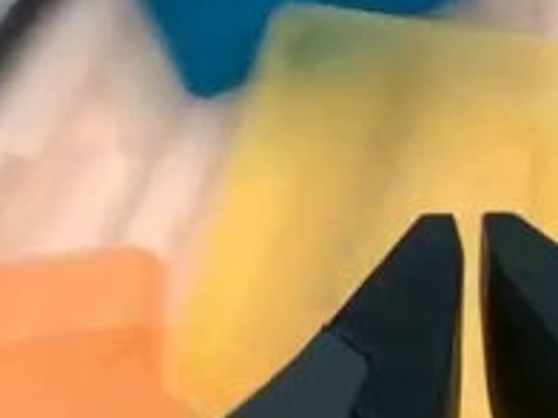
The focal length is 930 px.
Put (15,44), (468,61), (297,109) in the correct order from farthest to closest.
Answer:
1. (15,44)
2. (297,109)
3. (468,61)

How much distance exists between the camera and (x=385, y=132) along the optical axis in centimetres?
58.8

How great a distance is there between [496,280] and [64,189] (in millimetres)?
510

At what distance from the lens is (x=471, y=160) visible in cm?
57.3

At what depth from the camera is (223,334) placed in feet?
1.72

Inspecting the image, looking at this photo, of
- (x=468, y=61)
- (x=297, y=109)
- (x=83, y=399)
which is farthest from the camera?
(x=297, y=109)

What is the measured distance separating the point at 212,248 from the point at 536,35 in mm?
272

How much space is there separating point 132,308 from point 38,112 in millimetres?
166

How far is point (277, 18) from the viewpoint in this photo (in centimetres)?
55.3

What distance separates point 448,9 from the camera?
641 millimetres

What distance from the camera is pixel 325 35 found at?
0.57 m

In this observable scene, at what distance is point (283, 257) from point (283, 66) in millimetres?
120

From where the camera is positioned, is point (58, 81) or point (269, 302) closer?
point (269, 302)

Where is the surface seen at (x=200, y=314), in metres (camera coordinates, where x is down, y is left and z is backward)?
(0.057, 0.041, -0.530)

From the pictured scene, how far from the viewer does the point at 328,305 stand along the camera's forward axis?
1.732 ft

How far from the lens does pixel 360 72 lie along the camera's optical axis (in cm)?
59.2

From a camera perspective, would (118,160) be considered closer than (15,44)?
Yes

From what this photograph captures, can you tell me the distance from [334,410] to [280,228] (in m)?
0.49

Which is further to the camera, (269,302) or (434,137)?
(434,137)

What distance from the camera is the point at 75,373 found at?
51.7 cm

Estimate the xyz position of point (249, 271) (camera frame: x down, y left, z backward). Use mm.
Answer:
(35, 15, -542)

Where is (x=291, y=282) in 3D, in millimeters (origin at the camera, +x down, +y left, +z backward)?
(41, -9, -537)

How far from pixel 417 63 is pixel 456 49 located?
29mm
